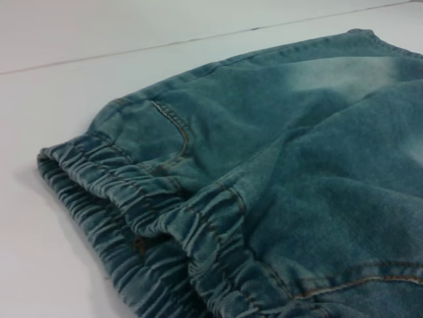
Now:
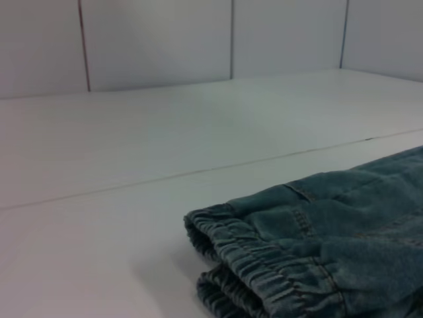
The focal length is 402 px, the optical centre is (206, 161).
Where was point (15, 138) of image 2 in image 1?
out of view
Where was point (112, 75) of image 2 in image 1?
out of view
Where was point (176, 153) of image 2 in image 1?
[27, 37]
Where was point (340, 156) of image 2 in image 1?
[225, 48]
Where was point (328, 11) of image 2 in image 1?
out of view
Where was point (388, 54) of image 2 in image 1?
out of view
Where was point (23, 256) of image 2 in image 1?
out of view
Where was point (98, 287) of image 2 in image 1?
out of view
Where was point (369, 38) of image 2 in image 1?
out of view
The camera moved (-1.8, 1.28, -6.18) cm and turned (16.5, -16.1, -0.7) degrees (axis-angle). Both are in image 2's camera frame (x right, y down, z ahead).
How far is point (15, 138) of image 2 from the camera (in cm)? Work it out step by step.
Same point in image 1: out of view, so can't triangulate
Depth ≈ 64.3 cm
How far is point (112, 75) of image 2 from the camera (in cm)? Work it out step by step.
Same point in image 1: out of view, so can't triangulate
Depth ≈ 99.0 cm
